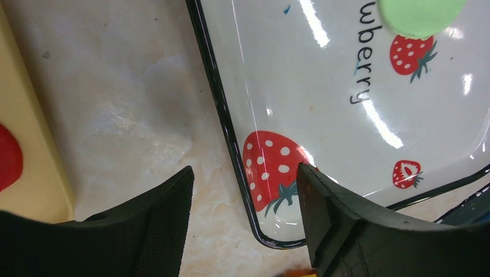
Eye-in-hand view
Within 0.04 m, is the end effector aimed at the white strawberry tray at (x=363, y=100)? no
